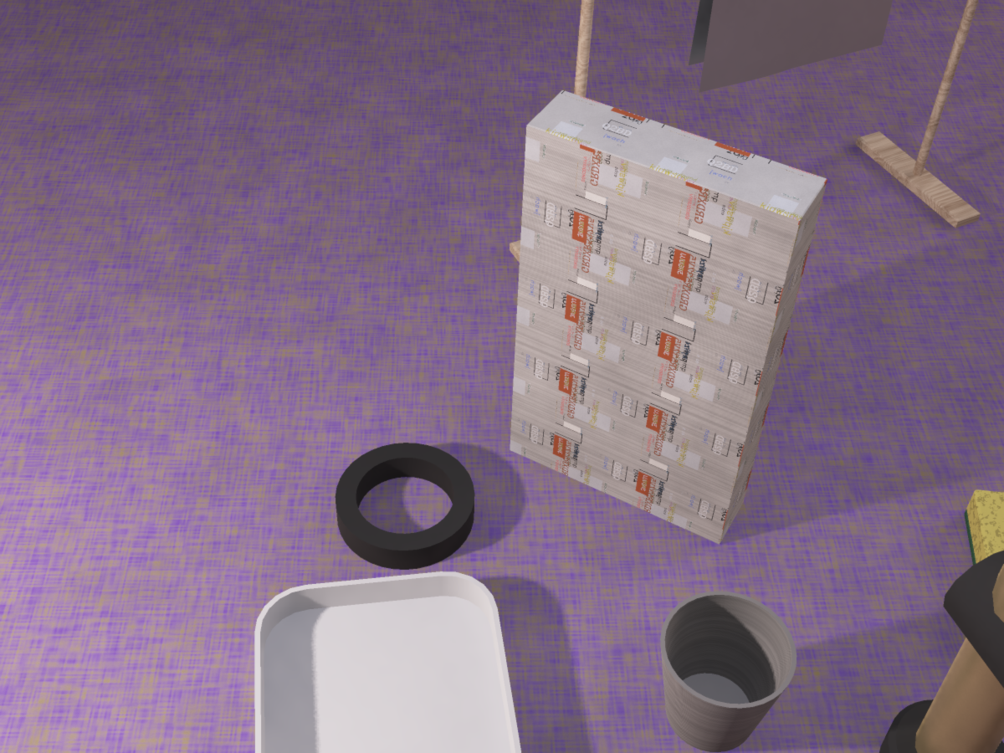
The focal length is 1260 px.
what is distance of the surface at (x=646, y=652) to the camera
912 mm
The cup near (x=723, y=668) is how far from the camera?
890 mm
Estimate how far from the lens the box near (x=653, y=307) is.
861 mm
How far is the surface at (x=931, y=684) from where the picture was taken?
900 mm
Distance from the surface at (x=638, y=418) to the surface at (x=931, y=684)?
281 mm
